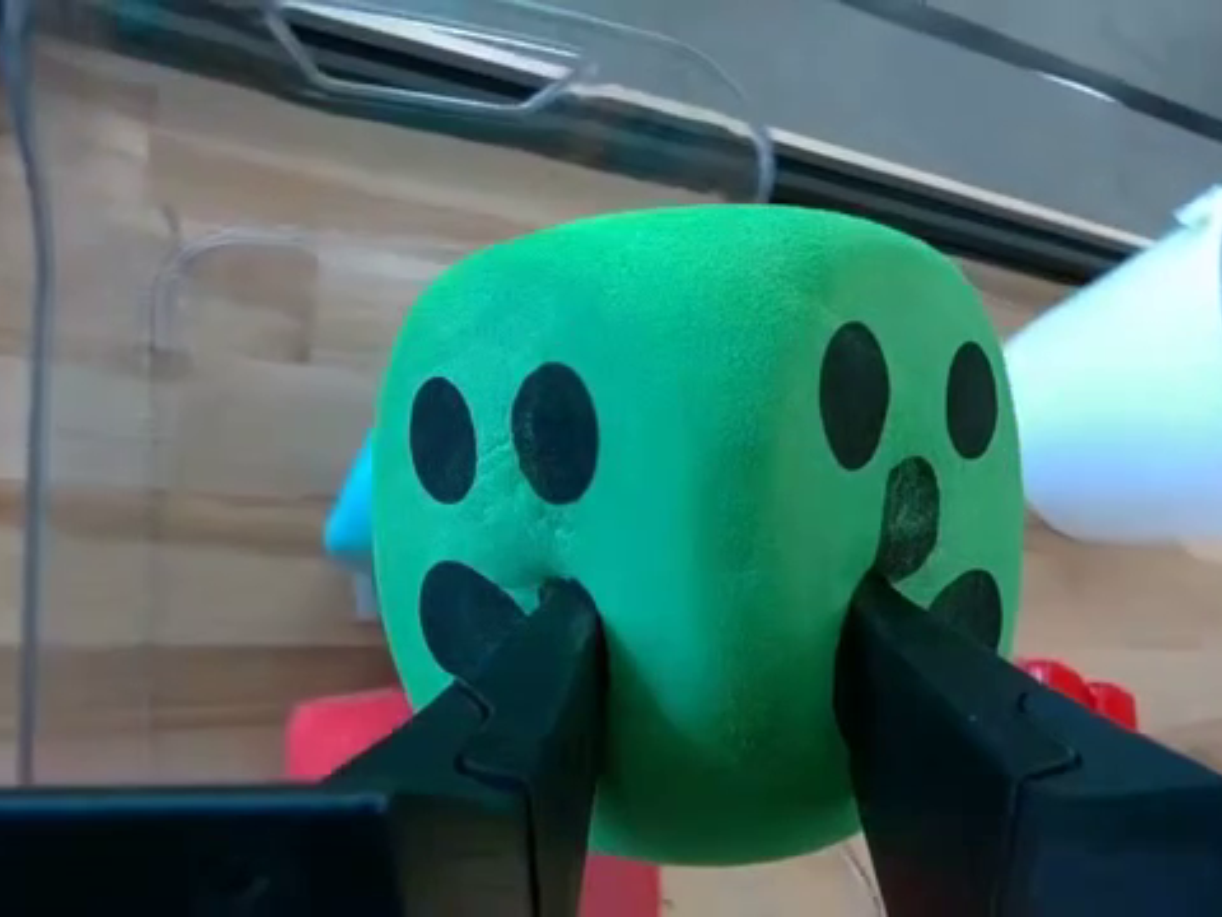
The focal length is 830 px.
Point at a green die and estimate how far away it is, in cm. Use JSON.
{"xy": [688, 485], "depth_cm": 8.6}
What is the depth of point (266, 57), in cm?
27.7
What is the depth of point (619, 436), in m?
0.090
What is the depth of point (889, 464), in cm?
9.8
